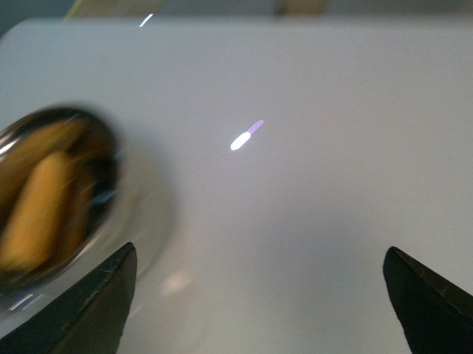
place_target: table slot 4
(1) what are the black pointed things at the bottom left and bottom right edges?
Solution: gripper fingers
(2) Operator question: is the spot located at (43, 197) to the gripper's left in this view? True or false?
Solution: true
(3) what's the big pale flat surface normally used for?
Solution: putting things on
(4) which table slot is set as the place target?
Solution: The place target is table slot 4.
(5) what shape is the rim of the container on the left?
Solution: round
